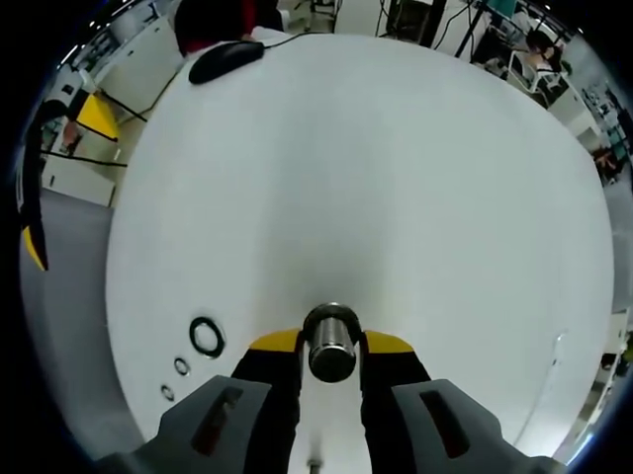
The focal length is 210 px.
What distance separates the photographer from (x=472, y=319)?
12.9 centimetres

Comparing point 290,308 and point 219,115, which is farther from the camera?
point 219,115

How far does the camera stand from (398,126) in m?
0.160

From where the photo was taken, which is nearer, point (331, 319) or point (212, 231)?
point (331, 319)

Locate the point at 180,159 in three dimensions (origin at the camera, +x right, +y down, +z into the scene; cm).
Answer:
(-14.3, -8.2, 16.2)

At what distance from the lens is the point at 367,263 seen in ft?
0.461

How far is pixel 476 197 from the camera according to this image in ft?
0.482

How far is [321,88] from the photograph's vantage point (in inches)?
6.72

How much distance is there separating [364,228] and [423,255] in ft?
0.158

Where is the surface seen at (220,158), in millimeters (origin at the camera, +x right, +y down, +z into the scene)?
(-91, -74, 159)

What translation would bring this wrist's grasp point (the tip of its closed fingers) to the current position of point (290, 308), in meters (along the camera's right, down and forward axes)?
(-0.027, -0.016, 0.011)

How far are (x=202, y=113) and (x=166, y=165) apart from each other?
71 millimetres

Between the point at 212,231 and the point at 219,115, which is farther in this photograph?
the point at 219,115

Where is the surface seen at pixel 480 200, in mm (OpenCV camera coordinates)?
(139, -36, 146)

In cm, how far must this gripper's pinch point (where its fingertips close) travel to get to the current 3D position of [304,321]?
2.0

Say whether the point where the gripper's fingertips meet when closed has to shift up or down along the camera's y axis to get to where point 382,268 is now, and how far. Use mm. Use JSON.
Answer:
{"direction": "up", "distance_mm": 44}

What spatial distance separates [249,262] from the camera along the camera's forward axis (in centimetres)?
14.3

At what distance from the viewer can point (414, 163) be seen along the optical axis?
153 millimetres

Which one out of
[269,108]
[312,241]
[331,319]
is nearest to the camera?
[331,319]

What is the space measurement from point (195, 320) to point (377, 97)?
0.259 metres

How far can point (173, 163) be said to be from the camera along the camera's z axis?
162 millimetres

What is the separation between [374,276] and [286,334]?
0.234 ft

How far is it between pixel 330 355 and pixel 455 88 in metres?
0.306

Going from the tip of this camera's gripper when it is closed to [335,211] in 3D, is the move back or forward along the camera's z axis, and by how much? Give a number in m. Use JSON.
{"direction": "forward", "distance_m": 0.022}

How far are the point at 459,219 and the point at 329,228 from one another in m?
0.106

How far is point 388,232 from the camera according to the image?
0.144 meters

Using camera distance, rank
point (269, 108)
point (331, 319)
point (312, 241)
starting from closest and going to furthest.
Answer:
point (331, 319)
point (312, 241)
point (269, 108)
